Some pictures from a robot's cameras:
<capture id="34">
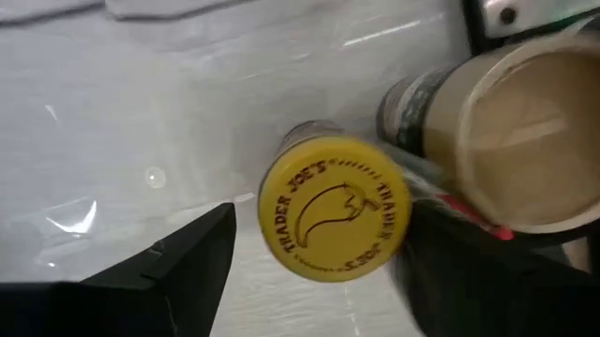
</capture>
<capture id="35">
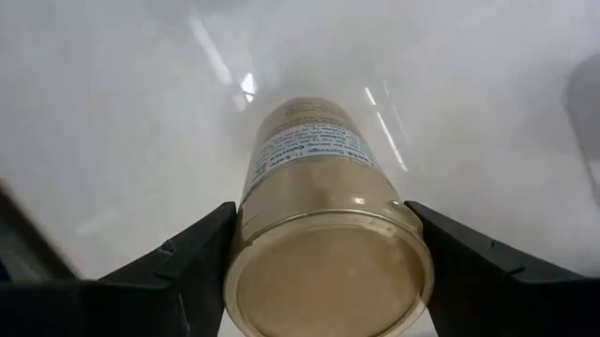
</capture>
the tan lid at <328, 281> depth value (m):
0.081
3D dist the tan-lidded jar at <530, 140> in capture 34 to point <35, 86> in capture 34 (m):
0.266
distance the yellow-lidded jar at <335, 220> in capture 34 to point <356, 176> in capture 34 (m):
0.016
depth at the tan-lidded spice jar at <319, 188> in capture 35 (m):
0.080
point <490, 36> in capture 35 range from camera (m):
0.234
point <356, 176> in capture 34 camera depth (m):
0.092
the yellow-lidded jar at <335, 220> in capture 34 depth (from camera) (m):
0.096
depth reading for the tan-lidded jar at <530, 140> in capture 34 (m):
0.095
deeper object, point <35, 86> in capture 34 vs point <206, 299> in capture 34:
point <35, 86> in capture 34
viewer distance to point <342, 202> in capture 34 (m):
0.094
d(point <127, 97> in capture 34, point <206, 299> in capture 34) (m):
0.165
